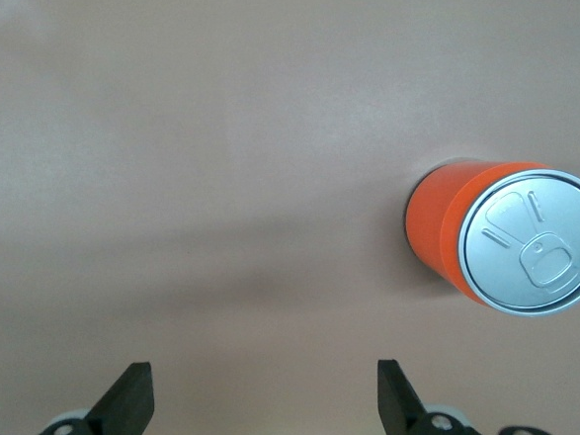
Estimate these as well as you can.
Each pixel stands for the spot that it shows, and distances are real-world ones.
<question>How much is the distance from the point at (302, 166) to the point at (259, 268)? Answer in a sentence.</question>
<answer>The segment joining the point at (302, 166) and the point at (259, 268) has a length of 18.2 centimeters.</answer>
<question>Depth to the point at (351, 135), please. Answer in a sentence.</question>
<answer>Seen from the camera, the point at (351, 135) lies at a depth of 60.0 centimeters.</answer>
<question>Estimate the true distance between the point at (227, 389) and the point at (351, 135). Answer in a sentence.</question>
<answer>Measured point to point, the point at (227, 389) and the point at (351, 135) are 48.5 centimeters apart.</answer>
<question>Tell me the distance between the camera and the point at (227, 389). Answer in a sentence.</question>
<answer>Seen from the camera, the point at (227, 389) lies at a depth of 67.2 centimeters.</answer>
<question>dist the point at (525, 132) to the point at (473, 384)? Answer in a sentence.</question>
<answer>The 3D distance between the point at (525, 132) and the point at (473, 384) comes to 42.5 centimeters.</answer>
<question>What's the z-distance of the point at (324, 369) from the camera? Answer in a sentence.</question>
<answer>The range from the camera to the point at (324, 369) is 65.8 centimeters.</answer>
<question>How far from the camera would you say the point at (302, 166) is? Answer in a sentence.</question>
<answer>The camera is separated from the point at (302, 166) by 61.1 centimeters.</answer>
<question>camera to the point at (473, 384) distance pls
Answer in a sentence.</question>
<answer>By my estimate, the point at (473, 384) is 64.8 centimeters from the camera.</answer>
